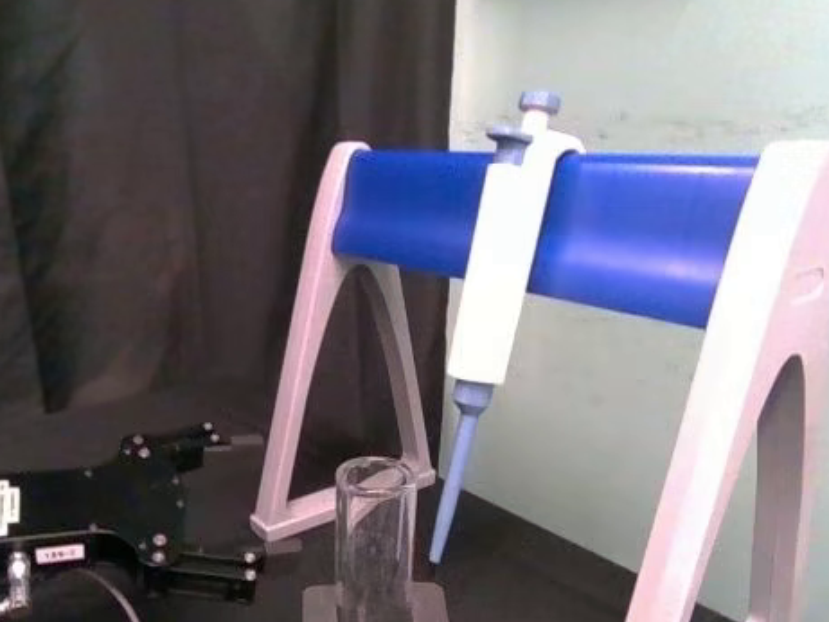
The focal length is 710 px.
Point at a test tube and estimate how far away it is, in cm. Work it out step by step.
Pixel: (374, 486)
Edges: (339, 604), (409, 603)
Span in pixels = √((409 - 339)² + (604 - 603)²) = 70 px
True span ≈ 1.4 cm
Distance = focal length × true span / span in pixels = 710 × 1.4 / 70 = 14.2 cm
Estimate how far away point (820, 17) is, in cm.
56.6
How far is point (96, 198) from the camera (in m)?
0.713
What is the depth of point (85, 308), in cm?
74.5
